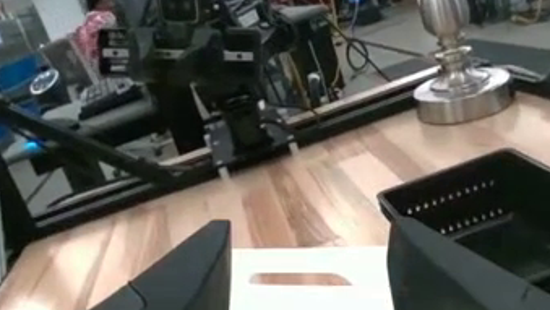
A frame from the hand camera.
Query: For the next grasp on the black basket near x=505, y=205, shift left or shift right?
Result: From what I can see, right.
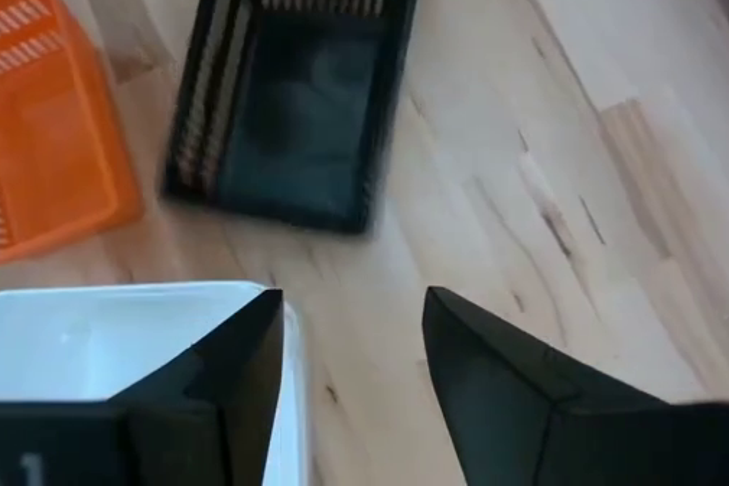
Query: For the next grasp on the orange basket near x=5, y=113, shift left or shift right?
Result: From what I can see, left.
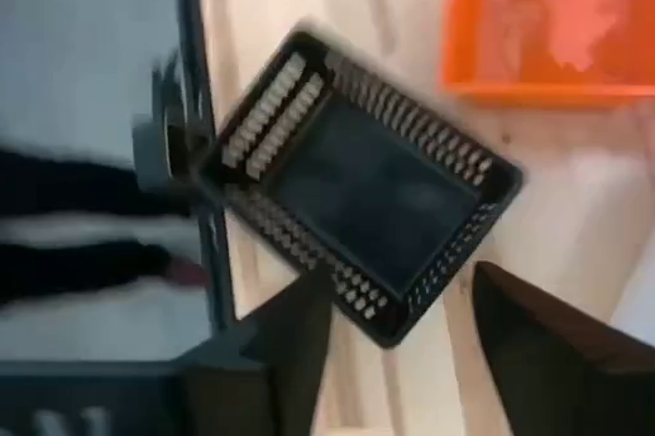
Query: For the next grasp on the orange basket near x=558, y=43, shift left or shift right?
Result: From what I can see, right.
